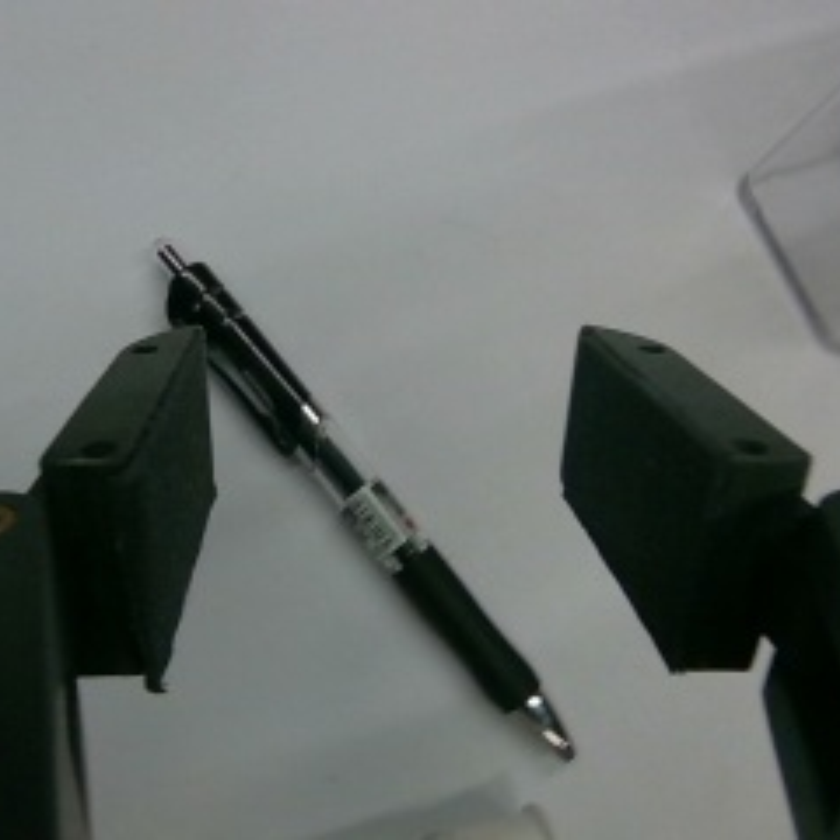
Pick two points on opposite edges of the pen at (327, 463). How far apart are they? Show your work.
Real span ≈ 15.0 cm
Edge pixels: (159, 256), (567, 759)
Span in the image = √((567 − 159)² + (759 − 256)²) = 648 px
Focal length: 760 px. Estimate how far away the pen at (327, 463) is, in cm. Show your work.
Distance from the camera = focal length × real span / span in the image = 760 × 15.0 / 648 = 17.6 cm
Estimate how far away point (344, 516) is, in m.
0.177
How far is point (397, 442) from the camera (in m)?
0.185
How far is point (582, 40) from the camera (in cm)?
23.0
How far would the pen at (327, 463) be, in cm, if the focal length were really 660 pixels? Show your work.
Distance from the camera = focal length × real span / span in the image = 660 × 15.0 / 648 = 15.3 cm
